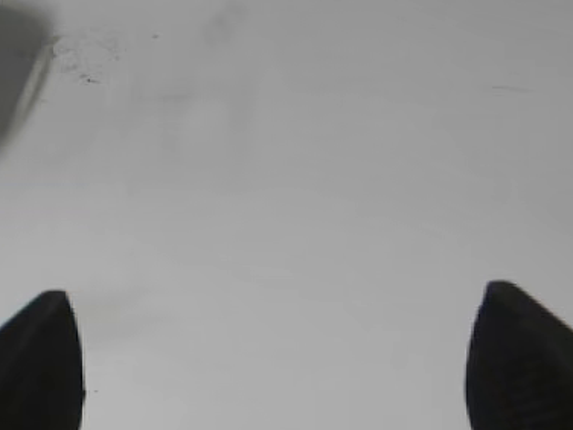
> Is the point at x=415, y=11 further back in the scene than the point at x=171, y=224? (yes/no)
yes
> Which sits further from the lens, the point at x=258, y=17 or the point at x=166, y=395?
the point at x=258, y=17
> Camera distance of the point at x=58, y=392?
109 millimetres
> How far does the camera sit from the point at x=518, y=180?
394 millimetres
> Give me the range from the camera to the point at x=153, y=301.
345 millimetres
